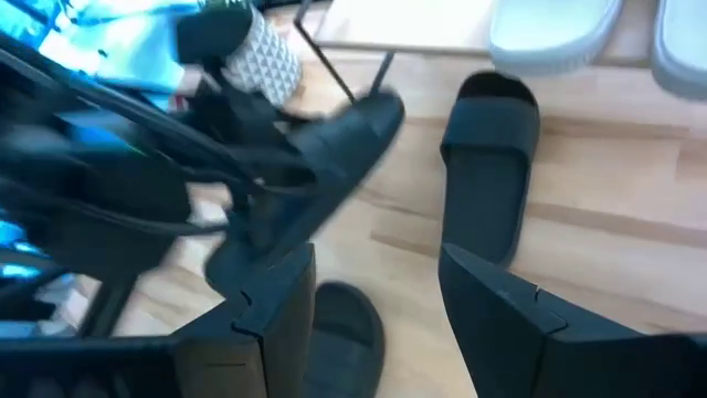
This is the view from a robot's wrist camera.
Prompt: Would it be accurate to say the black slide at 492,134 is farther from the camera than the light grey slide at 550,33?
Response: yes

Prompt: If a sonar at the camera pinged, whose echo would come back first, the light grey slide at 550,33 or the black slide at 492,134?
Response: the light grey slide

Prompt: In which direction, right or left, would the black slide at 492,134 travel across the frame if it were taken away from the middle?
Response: right

